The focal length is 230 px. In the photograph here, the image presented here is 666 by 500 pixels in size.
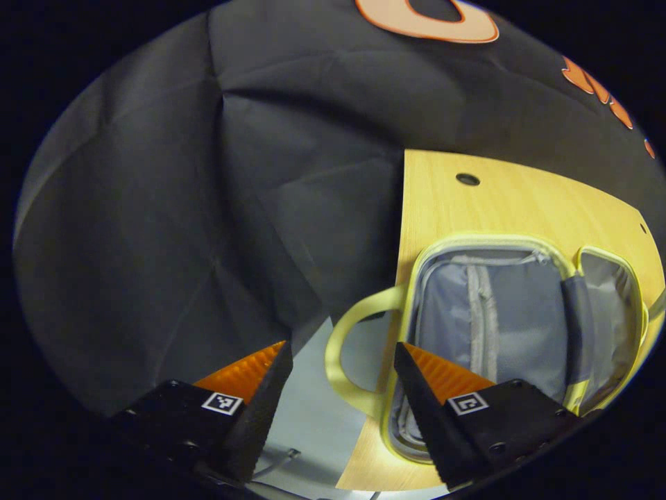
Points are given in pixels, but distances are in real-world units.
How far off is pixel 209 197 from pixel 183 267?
0.166 m

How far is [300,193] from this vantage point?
568mm

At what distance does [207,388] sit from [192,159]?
1.365ft

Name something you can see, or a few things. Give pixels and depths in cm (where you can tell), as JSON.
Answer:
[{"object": "pale floor", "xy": [317, 417], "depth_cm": 69.6}, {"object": "small suitcase", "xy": [510, 312]}, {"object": "wooden table", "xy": [524, 201], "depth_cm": 28.7}]

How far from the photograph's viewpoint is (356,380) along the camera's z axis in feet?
2.610

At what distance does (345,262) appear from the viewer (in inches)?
29.40

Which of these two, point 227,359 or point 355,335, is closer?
point 227,359

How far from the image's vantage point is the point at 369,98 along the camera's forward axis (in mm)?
384

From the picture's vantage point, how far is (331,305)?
0.886 m

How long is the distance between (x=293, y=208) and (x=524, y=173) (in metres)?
0.611

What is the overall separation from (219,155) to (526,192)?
24.90 inches

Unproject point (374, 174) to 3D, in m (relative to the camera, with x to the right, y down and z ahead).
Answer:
(0.113, -0.235, 0.570)

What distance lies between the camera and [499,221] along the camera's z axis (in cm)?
26.9

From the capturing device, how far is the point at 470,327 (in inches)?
6.42

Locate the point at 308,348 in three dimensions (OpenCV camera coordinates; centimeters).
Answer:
(-11.9, 52.0, 93.4)

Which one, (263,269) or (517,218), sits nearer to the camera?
(517,218)

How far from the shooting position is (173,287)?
33.2 cm

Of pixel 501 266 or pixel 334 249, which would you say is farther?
pixel 334 249
